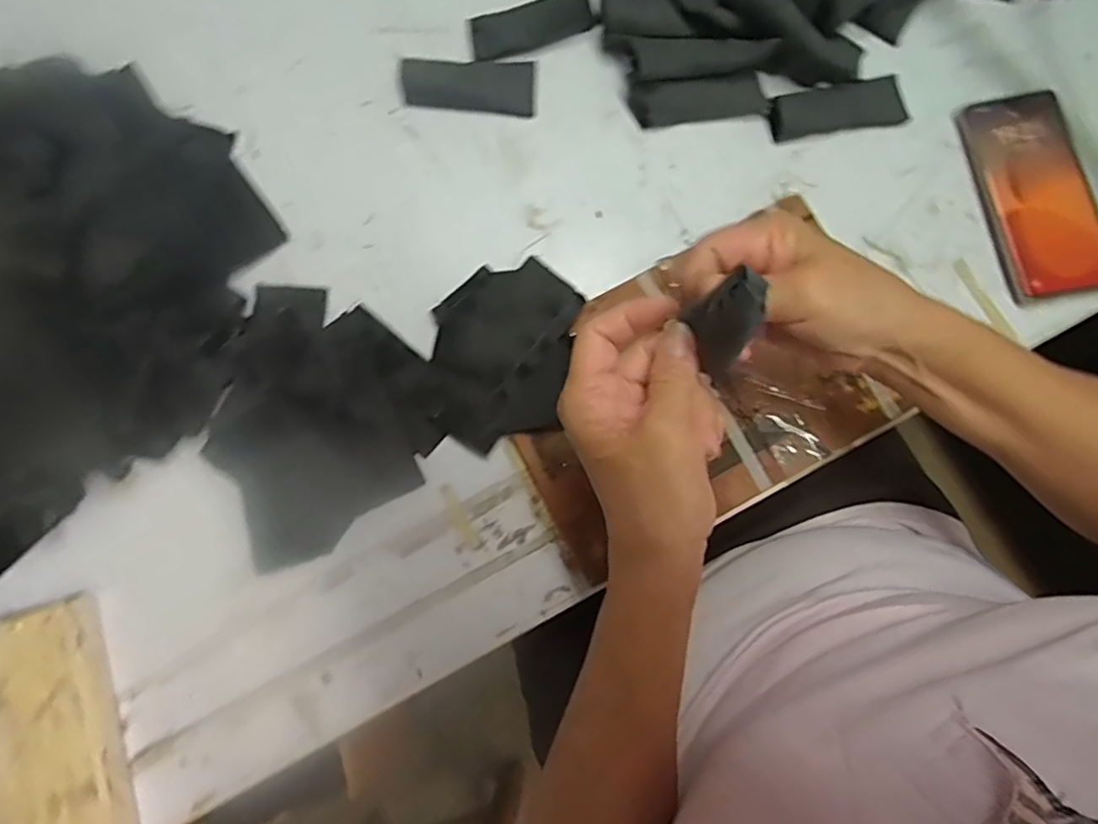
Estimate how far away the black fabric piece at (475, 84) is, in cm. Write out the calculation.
Endpoints: (400, 86), (534, 90)
Real span ≈ 10.4 cm
Span in pixels = sqrt((534 - 400)^2 + (90 - 86)^2) = 134 px
Focal length ≈ 630 px
Depth = focal length * real span / span in pixels = 630 * 10.4 / 134 = 48.9 cm
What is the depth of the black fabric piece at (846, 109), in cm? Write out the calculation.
Endpoints: (768, 120), (902, 98)
Real span ≈ 10.3 cm
Span in pixels = sqrt((902 - 768)^2 + (120 - 98)^2) = 136 px
Depth = focal length * real span / span in pixels = 630 * 10.3 / 136 = 47.7 cm
